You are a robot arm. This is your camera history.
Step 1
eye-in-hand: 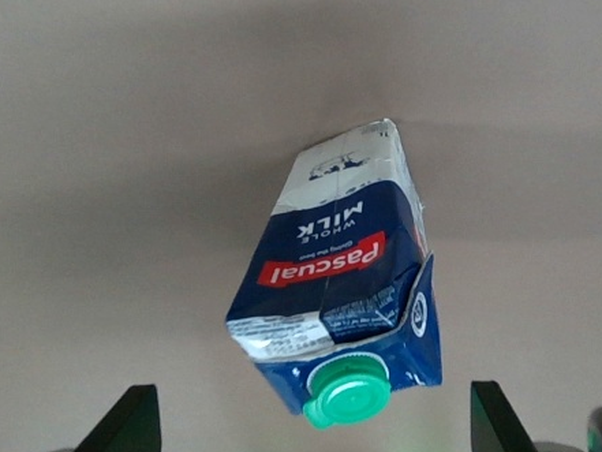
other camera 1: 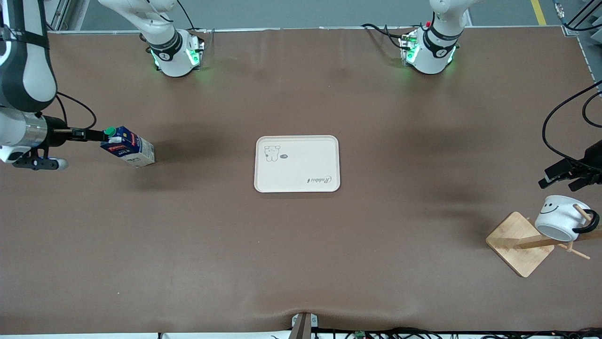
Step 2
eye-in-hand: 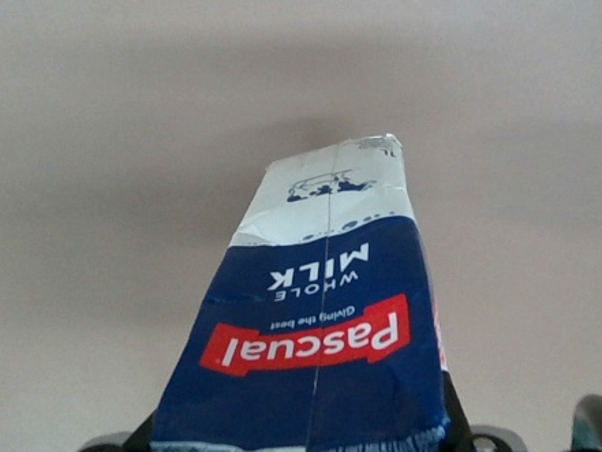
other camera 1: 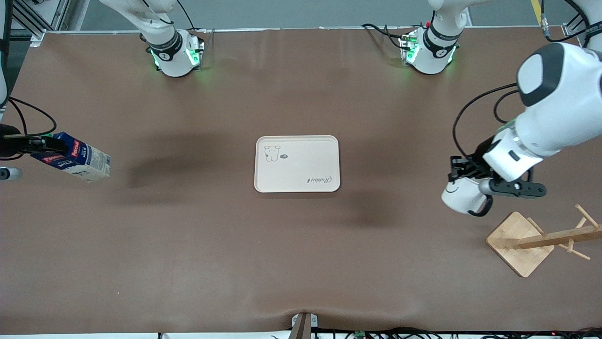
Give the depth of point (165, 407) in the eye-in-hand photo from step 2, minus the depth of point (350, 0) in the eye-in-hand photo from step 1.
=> -19.7 cm.
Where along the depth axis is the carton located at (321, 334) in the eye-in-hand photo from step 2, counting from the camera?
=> 13.4 cm.
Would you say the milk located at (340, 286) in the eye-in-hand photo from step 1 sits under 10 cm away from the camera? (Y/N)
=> N.
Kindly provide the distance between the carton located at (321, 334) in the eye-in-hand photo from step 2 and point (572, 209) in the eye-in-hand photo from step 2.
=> 36.8 cm.
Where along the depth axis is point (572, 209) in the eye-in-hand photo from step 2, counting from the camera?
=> 42.4 cm.
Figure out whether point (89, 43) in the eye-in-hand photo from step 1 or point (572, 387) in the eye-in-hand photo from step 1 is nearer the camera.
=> Point (89, 43) in the eye-in-hand photo from step 1.
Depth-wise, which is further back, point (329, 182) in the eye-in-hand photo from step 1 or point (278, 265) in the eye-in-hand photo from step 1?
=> Point (329, 182) in the eye-in-hand photo from step 1.
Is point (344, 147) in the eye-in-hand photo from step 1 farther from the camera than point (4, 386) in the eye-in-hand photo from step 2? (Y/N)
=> N.
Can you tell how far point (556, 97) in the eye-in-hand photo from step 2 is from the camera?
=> 39.0 cm.
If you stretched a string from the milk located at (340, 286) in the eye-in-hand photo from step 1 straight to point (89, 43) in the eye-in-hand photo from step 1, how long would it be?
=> 26.6 cm.
